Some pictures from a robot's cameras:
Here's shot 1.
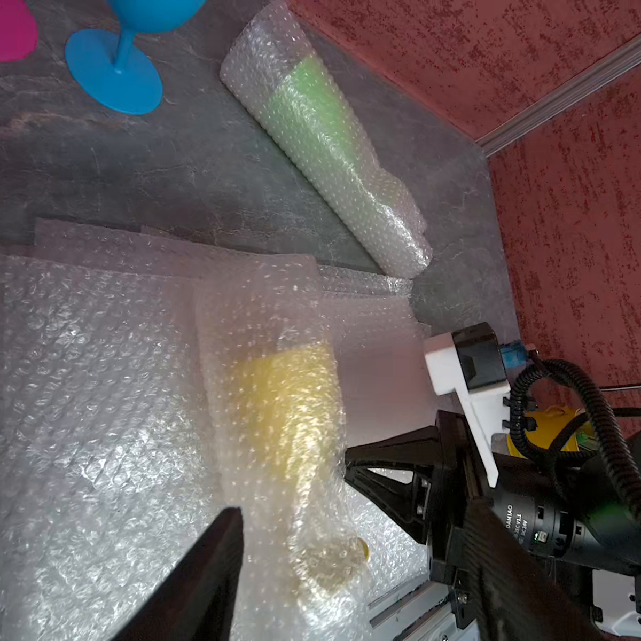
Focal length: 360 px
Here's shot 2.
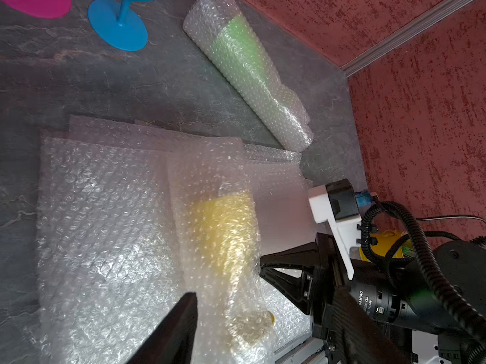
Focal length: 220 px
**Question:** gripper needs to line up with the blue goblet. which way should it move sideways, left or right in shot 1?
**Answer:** left

